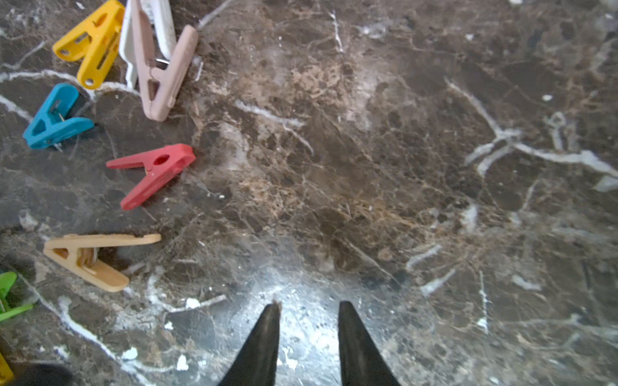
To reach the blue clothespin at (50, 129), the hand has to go left.
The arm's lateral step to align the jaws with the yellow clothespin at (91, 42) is 0.152 m to the left.
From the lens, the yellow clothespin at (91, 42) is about 0.150 m away.
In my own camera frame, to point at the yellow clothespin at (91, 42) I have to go up.
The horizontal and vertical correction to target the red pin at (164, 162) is 0.095 m to the left and 0.040 m up.
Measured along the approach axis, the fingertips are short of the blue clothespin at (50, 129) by 0.085 m.
